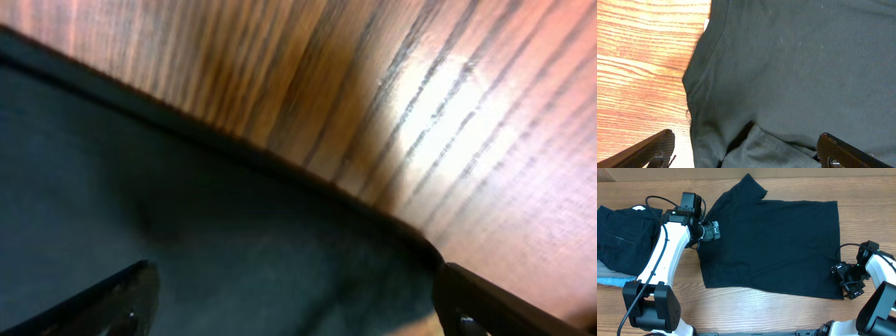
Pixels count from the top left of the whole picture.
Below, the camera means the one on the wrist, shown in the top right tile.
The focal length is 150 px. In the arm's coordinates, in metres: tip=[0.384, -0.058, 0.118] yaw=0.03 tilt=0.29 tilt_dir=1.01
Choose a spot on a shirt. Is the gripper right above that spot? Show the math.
Shirt: at (784, 70)
Where the gripper would land: (731, 89)
Gap right in the image: about 0.078 m
Gap up in the image: about 0.027 m
Image right, in the arm's axes = (cos(yaw), sin(yaw)) = (cos(0.03), sin(0.03)) = (1.000, 0.030)
Image up, in the arm's axes = (-sin(yaw), cos(yaw)) = (-0.030, 1.000)
Move = gap right * image right + gap up * image up = 0.078 * (1.000, 0.030) + 0.027 * (-0.030, 1.000) = (0.077, 0.029) m
Goal = tip + move = (0.384, -0.058) + (0.077, 0.029) = (0.461, -0.029) m
Distance to move = sqrt(0.077^2 + 0.029^2) = 0.082 m
Lined up (within 0.02 m)? 0.082 >= 0.02, so no
